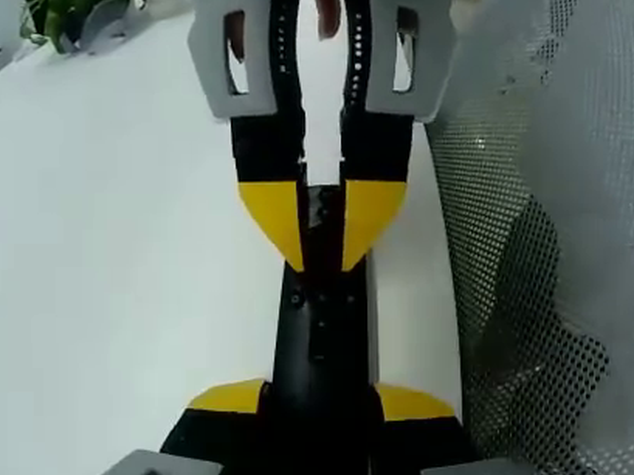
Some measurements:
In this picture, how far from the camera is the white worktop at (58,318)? Estimated at 14.0 cm.
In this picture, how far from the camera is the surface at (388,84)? Estimated at 9.0 cm.
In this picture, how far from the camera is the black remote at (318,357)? Estimated at 12.1 cm.
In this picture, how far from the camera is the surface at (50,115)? Estimated at 28.2 cm.
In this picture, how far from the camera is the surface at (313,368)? Estimated at 12.0 cm.
